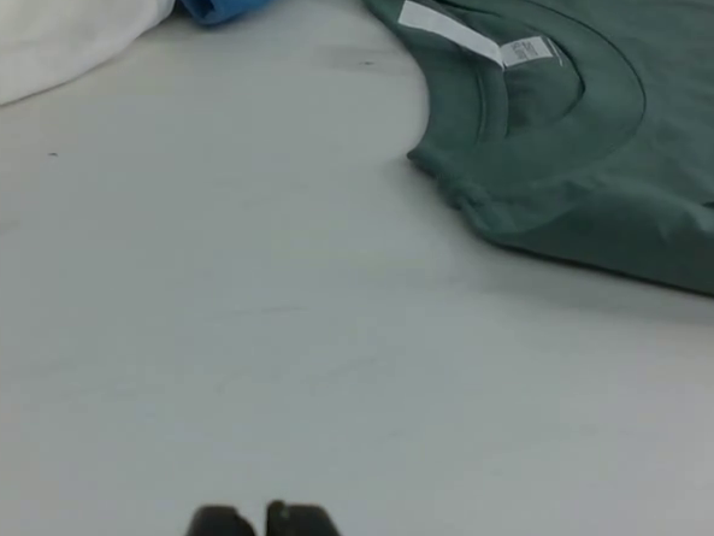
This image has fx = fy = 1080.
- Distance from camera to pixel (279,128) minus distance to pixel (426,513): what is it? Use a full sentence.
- Relative to the camera, pixel (279,128) is deeper than pixel (426,513) by 13.5 centimeters.
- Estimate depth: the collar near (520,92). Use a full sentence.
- The camera sees the collar near (520,92) at a depth of 43.7 centimeters.
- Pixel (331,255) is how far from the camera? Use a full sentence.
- Pixel (331,255) has a depth from the camera of 36.1 centimeters.
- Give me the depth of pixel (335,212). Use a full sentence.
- Pixel (335,212) sits 37.9 centimeters from the camera.
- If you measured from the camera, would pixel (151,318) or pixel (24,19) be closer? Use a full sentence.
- From the camera's viewpoint, the closer of pixel (151,318) and pixel (24,19) is pixel (151,318).
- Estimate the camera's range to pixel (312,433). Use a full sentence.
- Pixel (312,433) is at a depth of 30.0 centimeters.
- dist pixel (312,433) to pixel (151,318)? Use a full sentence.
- Pixel (312,433) and pixel (151,318) sit about 6.6 centimeters from each other.
